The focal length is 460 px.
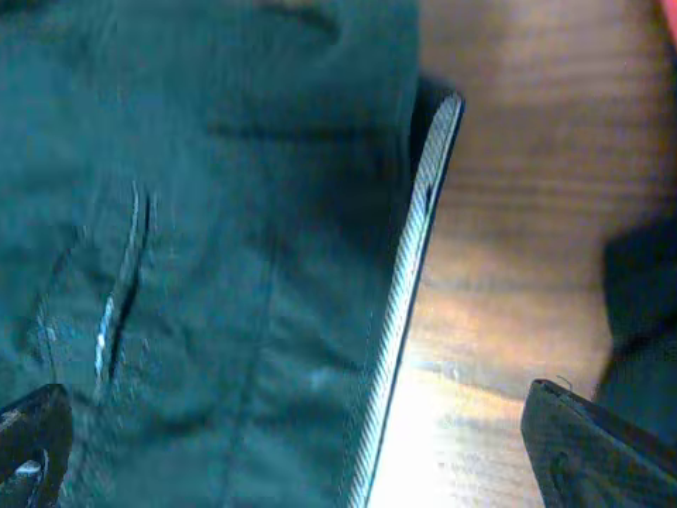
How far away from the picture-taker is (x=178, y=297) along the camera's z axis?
0.182 meters

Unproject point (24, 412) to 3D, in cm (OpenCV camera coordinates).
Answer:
(-5.6, 2.8, 7.6)

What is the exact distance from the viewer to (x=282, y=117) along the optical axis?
17.6 centimetres

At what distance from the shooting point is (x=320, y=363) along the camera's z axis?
0.171 metres

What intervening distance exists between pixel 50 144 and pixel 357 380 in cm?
16.7

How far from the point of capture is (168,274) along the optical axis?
0.183m

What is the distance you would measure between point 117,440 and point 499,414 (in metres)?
0.153

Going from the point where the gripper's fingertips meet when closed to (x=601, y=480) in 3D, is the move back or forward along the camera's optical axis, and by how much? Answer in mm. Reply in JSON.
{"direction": "back", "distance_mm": 20}

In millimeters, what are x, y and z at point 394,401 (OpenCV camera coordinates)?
(20, 54, 170)

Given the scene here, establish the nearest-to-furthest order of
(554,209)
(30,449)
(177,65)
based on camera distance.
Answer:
(30,449), (554,209), (177,65)

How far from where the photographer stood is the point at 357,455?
0.556ft

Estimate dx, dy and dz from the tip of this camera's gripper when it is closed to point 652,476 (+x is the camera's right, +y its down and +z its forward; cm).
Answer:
(5.2, -0.4, -2.8)

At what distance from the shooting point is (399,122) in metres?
0.169

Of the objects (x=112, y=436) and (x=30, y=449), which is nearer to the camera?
(x=30, y=449)

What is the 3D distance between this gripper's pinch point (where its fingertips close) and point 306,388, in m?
0.079

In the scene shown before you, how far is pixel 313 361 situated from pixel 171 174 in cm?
9.5

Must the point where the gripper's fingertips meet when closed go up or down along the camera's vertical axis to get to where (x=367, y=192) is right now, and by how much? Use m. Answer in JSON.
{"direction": "up", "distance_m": 0.057}

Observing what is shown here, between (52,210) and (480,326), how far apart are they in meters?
0.185

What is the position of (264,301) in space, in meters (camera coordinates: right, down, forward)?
(-0.029, 0.018, 0.175)

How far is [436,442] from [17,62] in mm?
243

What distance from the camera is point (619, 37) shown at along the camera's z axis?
0.158 m

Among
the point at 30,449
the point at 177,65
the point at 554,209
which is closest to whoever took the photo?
the point at 30,449

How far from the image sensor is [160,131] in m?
0.184

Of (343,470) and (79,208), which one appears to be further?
(79,208)

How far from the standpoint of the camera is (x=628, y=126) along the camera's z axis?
0.517ft

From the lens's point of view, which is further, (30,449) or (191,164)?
(191,164)

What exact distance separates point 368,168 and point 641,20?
0.322ft
